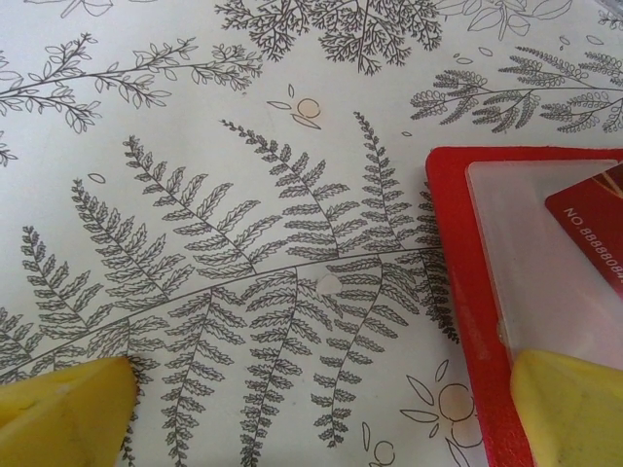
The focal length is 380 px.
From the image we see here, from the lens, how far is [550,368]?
0.079 meters

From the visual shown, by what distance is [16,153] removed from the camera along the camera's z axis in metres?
0.109

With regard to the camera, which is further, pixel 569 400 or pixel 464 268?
pixel 464 268

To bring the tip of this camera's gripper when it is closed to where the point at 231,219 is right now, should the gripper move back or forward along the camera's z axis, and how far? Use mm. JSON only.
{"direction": "forward", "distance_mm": 18}

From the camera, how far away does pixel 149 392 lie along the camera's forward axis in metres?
0.098

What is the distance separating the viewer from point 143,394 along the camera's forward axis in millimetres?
98

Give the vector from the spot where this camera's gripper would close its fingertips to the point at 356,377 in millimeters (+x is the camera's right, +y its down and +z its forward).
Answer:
(10, 5, 11)

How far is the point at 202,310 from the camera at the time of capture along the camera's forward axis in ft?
0.343

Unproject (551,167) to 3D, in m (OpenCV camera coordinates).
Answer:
(0.074, -0.021, 0.118)

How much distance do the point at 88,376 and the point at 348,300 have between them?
6.6cm

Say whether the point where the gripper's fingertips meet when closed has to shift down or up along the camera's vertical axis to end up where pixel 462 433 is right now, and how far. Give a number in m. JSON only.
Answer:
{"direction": "down", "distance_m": 0.021}

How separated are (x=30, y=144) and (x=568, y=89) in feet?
0.600

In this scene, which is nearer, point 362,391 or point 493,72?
point 362,391

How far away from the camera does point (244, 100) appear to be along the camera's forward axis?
122 millimetres

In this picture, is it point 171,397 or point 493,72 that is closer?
point 171,397

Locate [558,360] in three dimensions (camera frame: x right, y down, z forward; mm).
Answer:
(53, 28, 82)

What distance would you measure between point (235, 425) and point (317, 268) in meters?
0.047

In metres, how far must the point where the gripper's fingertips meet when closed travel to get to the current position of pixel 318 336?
0.014

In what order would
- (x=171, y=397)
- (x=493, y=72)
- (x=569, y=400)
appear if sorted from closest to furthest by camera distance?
(x=569, y=400)
(x=171, y=397)
(x=493, y=72)

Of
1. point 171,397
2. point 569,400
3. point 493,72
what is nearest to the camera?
point 569,400

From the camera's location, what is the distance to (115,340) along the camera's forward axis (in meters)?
0.100

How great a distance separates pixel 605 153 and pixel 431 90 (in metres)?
0.062

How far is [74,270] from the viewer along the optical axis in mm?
103

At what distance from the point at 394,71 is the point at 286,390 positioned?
4.33 inches

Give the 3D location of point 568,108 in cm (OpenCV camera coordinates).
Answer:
(9.3, -4.6, 13.8)

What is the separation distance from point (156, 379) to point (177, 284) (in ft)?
0.083

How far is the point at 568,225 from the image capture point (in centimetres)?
11.2
